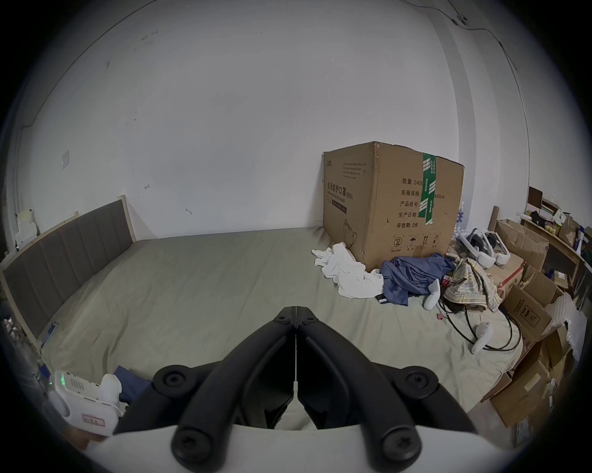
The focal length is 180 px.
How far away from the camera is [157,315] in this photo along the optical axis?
1.370 feet

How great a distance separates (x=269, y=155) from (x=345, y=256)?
2.470 feet

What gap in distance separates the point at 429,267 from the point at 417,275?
0.265ft

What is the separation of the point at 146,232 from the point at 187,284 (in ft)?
2.959

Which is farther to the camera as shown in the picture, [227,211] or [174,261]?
[227,211]

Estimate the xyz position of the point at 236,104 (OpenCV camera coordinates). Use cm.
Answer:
(-36.7, -81.7, 83.5)

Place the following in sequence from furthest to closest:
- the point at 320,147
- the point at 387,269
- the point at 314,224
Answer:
the point at 314,224
the point at 320,147
the point at 387,269

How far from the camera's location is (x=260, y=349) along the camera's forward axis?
6.5cm

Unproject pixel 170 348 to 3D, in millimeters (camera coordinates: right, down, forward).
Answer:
(-333, 294, 324)

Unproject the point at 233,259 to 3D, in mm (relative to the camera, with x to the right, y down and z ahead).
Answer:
(-290, 103, 778)

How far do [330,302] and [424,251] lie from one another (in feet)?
1.633

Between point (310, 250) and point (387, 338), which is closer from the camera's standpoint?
point (387, 338)

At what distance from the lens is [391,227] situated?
0.578 metres

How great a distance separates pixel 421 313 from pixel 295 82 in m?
1.331

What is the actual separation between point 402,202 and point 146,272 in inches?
45.36

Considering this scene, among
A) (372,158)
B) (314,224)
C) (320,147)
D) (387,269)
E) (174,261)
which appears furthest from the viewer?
(314,224)

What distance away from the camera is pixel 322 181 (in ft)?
3.610

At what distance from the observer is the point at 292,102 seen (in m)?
0.874

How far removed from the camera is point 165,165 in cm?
90.8

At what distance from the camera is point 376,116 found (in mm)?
947

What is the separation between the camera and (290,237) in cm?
101.7

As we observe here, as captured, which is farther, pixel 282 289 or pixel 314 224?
pixel 314 224

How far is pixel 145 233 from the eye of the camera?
105.3 centimetres
